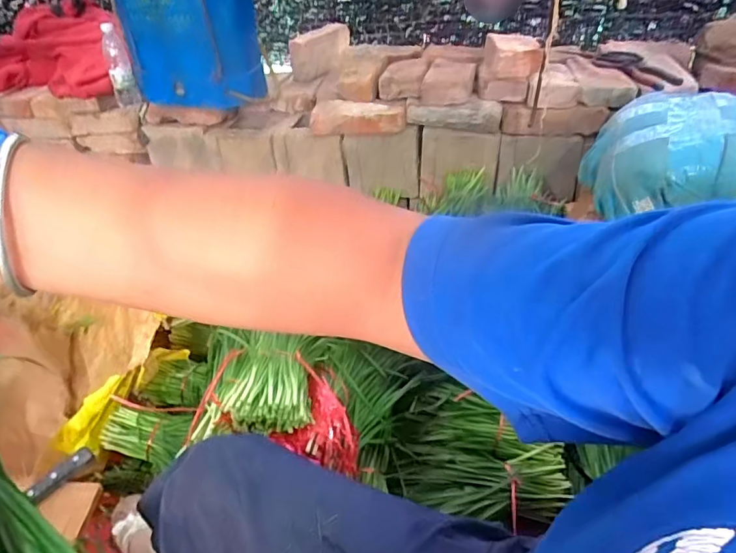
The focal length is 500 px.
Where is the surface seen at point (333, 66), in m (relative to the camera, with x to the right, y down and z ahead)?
(-0.111, -0.669, 1.590)

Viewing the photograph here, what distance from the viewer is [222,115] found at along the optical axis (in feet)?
4.719

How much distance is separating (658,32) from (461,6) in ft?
1.805

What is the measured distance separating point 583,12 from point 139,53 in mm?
1222

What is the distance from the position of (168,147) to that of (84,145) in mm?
314

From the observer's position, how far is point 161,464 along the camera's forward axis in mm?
907

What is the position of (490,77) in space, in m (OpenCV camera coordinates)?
(0.292, -0.474, 1.190)

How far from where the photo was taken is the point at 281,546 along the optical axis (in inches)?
17.63

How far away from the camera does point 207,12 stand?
1183mm

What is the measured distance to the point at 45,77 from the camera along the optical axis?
1.642m

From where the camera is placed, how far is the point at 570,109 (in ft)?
3.781

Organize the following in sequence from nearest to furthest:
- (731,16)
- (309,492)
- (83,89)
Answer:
(309,492), (731,16), (83,89)

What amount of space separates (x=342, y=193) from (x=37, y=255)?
0.139 metres

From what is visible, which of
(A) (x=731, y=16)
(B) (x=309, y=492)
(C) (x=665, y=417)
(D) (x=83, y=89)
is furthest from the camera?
(D) (x=83, y=89)

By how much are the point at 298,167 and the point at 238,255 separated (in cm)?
127.2

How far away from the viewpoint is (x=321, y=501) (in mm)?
475

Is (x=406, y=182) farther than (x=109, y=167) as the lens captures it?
Yes

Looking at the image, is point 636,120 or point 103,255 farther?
point 636,120

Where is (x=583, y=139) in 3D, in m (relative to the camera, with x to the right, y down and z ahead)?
(0.517, -0.328, 1.200)

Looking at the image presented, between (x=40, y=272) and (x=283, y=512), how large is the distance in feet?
1.156

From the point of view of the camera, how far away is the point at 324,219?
9.79 inches

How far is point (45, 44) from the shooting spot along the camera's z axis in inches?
69.33

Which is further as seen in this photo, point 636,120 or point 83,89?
point 83,89
